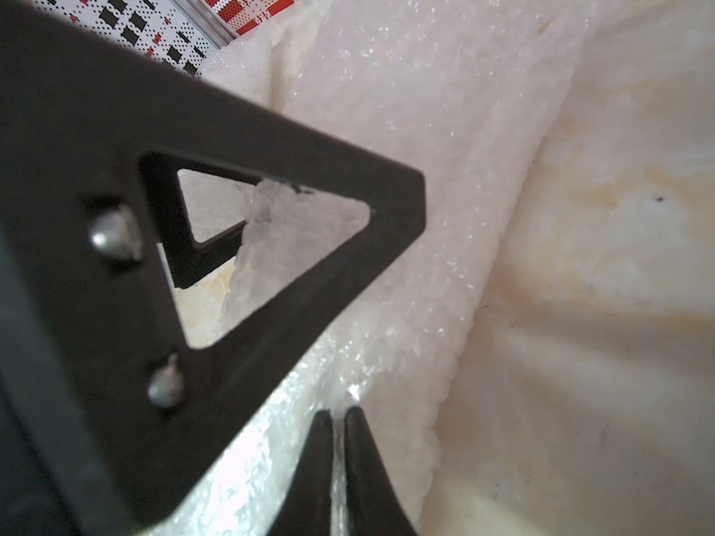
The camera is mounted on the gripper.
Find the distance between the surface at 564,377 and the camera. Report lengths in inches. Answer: 5.2 inches.
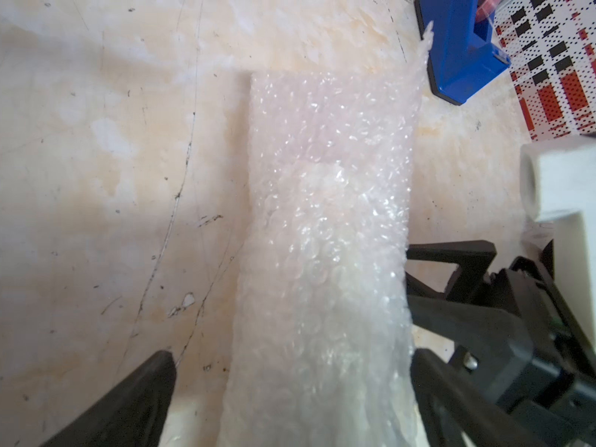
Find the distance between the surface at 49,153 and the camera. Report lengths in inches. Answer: 4.6 inches.
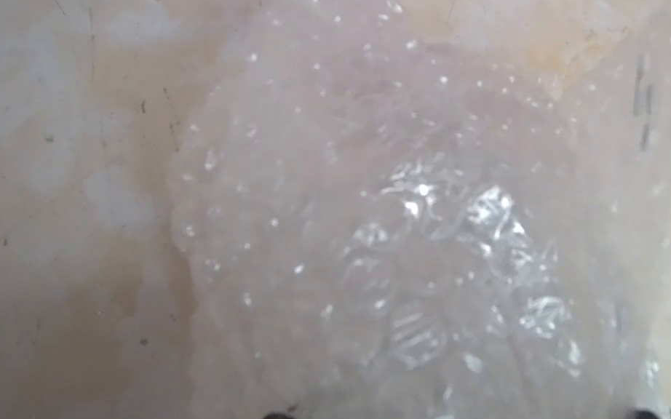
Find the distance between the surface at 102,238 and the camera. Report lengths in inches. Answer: 6.3 inches.
